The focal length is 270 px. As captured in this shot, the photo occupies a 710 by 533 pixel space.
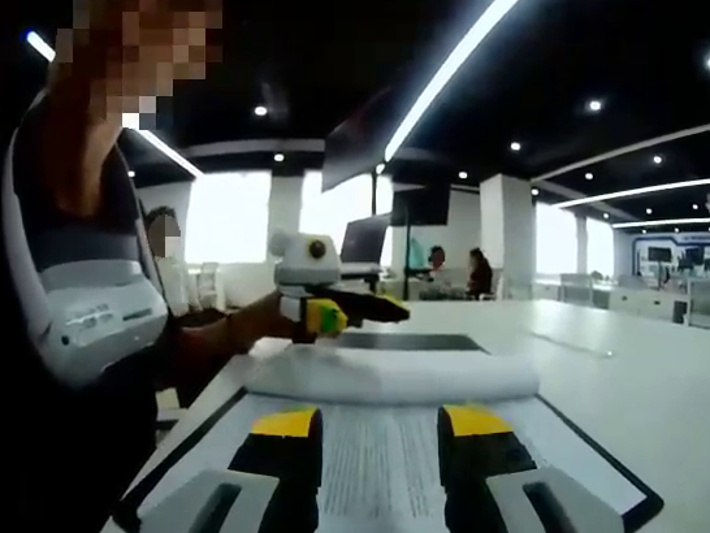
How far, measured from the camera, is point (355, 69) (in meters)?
2.442

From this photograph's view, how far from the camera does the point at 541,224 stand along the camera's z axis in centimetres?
464.5

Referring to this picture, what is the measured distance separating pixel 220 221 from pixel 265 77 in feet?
9.958

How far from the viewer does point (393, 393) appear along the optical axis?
24.8 centimetres

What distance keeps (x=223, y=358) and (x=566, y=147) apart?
4669 mm

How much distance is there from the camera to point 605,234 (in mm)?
4480

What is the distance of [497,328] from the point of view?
1.894ft

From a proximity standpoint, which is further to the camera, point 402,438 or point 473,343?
point 473,343

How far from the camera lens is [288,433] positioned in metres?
0.086

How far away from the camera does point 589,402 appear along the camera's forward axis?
0.619 ft

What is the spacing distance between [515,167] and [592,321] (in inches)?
177.90

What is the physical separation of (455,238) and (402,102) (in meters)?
2.925

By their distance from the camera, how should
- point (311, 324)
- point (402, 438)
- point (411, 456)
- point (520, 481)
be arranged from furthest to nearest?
point (311, 324) → point (402, 438) → point (411, 456) → point (520, 481)

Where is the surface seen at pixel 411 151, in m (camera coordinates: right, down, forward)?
(0.911, -1.940, 4.270)

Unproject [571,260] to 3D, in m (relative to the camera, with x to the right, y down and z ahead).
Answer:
(4.613, -0.190, 4.587)

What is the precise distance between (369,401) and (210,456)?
161 millimetres

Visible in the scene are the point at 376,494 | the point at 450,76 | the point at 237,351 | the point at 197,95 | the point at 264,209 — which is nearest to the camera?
the point at 376,494

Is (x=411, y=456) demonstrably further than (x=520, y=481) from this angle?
Yes

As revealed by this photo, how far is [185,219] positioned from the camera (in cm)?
471.8

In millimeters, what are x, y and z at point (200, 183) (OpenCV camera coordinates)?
(-3117, -1673, 4753)

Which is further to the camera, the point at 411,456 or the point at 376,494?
the point at 411,456

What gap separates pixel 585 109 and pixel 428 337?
11.938ft

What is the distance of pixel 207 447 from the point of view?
15.7cm
